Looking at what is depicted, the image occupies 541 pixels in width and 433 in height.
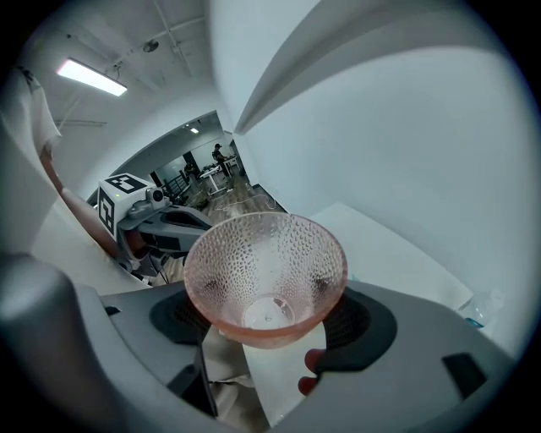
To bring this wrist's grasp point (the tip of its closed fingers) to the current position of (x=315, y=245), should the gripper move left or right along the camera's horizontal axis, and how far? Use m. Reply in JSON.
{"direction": "right", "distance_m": 0.040}

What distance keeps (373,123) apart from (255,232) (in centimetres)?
53.3

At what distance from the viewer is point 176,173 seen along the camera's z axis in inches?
167.54

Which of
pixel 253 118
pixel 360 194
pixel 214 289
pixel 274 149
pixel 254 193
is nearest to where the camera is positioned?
pixel 214 289

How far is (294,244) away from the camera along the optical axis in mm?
93

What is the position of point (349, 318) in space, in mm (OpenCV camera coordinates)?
(41, 52, 48)

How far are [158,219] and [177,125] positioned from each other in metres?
3.484

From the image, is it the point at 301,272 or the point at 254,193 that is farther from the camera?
the point at 254,193

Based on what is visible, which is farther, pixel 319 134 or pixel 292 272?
pixel 319 134

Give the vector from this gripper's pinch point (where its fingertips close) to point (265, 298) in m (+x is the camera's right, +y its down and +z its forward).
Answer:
(0.006, 0.023, -0.002)

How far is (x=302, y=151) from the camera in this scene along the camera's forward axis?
33.30 inches

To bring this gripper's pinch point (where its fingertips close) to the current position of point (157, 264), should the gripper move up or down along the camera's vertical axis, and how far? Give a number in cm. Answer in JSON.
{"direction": "down", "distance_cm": 2.2}

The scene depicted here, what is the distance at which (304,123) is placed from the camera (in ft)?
2.161

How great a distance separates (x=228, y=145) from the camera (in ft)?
15.001

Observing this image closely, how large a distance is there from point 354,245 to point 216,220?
2.629 metres

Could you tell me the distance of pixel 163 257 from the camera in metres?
0.161

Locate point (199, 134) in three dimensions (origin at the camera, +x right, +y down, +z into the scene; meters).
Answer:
(-2.582, -3.046, 4.059)

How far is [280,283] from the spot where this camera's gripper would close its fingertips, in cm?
1.9

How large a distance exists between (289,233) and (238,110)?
6.015 feet

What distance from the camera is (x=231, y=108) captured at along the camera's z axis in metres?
1.715

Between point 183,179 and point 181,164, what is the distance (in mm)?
596

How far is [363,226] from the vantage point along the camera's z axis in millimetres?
433

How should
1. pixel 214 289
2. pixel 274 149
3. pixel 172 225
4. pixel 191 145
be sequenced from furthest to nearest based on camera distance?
pixel 191 145, pixel 274 149, pixel 172 225, pixel 214 289

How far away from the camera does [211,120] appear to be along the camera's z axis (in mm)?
3988

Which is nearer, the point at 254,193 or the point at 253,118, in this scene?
the point at 253,118

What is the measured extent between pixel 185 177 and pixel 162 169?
98.1 centimetres

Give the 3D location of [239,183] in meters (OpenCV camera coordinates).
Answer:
(-0.947, -1.072, 4.257)
